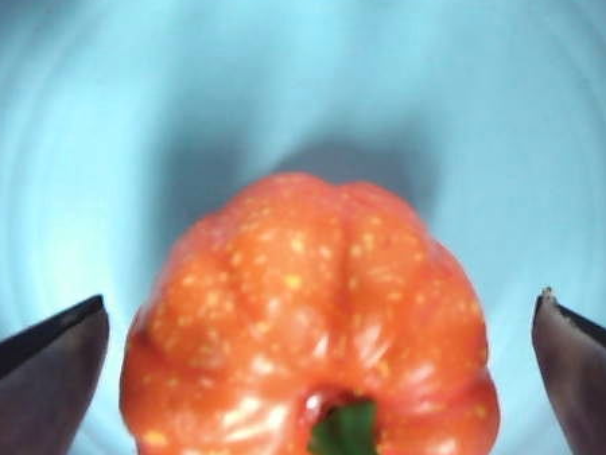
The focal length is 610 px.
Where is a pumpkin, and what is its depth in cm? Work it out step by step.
Position in the image: (313, 333)
Edges: (128, 346), (488, 346)
Size in pixels = 488 - 128 = 360 px
Real size ~ 7.0 cm
Depth = focal length * real size / size in pixels = 610 * 7.0 / 360 = 11.9 cm
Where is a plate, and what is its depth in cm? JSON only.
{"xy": [313, 35], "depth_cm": 16.2}
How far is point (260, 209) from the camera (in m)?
0.12
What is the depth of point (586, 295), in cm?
17.0
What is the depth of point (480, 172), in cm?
16.7
